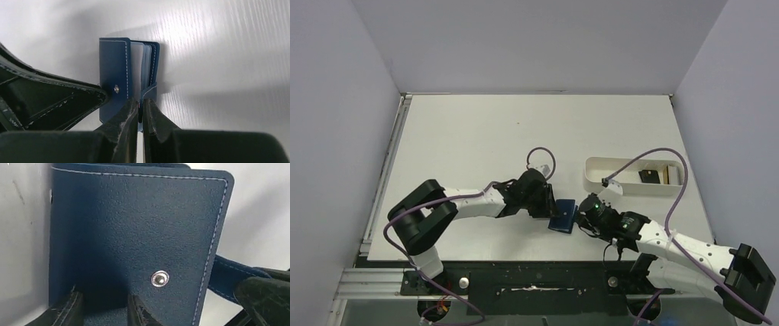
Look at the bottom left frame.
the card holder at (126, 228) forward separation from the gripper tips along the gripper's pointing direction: 1.7 cm
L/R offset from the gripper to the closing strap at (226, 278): right: 6.8 cm
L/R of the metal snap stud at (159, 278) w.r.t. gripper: right
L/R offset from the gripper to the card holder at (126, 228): right: 1.1 cm
